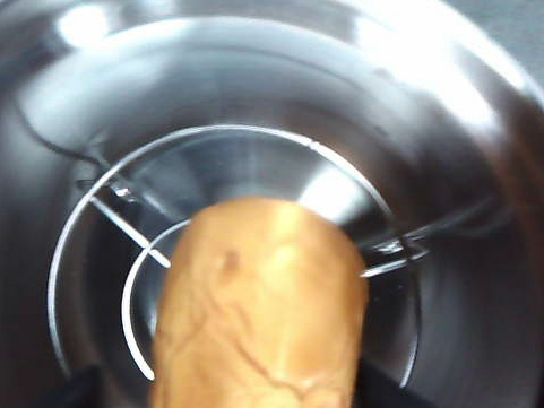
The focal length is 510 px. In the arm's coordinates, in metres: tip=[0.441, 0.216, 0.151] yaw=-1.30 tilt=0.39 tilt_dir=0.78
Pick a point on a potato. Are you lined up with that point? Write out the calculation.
Potato: pixel (253, 373)
Spot straight below the gripper: (231, 380)
Error right in the picture ≈ 0.008 m
Error up in the picture ≈ 0.008 m
Picture right, in the arm's axes = (cos(yaw), sin(yaw)) = (cos(-1.30), sin(-1.30)) = (0.267, -0.964)
Picture up, in the arm's axes = (-sin(yaw), cos(yaw)) = (0.964, 0.267)
Move = error right × picture right + error up × picture up = 0.008 × (0.267, -0.964) + 0.008 × (0.964, 0.267) = (0.010, -0.006) m
Target = tip + move = (0.441, 0.216) + (0.010, -0.006) = (0.451, 0.210) m
Distance to move = √(0.010² + (-0.006)²) = 0.012 m
Lined up (within 0.02 m)? 0.012 < 0.02, so yes
